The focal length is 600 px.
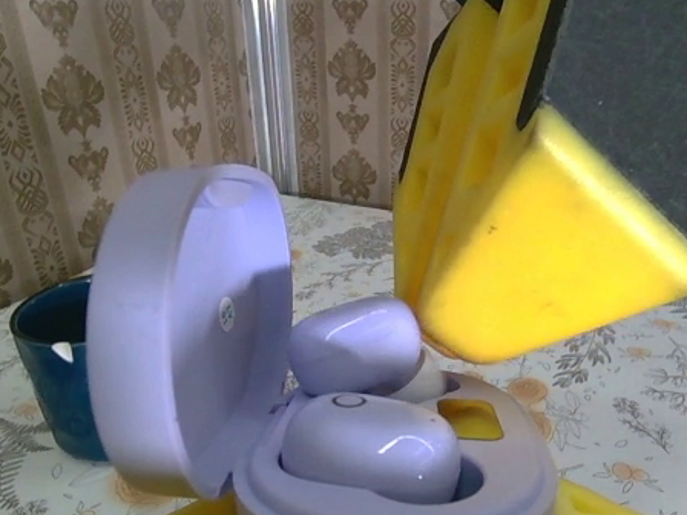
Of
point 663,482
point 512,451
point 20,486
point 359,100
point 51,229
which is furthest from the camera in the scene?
point 359,100

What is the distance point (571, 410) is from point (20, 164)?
1.660ft

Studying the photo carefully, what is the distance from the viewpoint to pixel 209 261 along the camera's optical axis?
84mm

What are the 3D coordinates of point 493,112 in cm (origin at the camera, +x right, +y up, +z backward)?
(2.2, 2.1, -8.7)

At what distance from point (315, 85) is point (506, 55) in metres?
0.750

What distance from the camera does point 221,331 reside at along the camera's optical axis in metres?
0.088

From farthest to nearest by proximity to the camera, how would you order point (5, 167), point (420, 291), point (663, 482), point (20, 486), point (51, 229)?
1. point (51, 229)
2. point (5, 167)
3. point (20, 486)
4. point (663, 482)
5. point (420, 291)

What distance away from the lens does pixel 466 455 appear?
6.9 centimetres

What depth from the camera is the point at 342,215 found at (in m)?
0.744

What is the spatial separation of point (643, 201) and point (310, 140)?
79.0 cm

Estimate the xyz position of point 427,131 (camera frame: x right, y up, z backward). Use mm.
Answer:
(17, 25, -120)

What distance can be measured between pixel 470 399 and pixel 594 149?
39 mm

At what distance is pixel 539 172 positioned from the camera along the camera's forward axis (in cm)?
7.2

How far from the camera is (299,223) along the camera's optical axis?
2.375 ft

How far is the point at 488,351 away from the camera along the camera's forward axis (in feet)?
0.295

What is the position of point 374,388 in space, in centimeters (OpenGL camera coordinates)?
(0.5, -1.9, -8.7)

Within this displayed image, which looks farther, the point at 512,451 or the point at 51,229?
the point at 51,229

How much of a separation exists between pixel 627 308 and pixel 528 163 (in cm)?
2.6

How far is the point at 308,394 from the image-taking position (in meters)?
0.087

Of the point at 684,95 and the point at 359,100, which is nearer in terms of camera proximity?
the point at 684,95

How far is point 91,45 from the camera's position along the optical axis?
604 mm

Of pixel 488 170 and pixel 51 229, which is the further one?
pixel 51 229

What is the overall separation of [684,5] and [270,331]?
3.09 inches
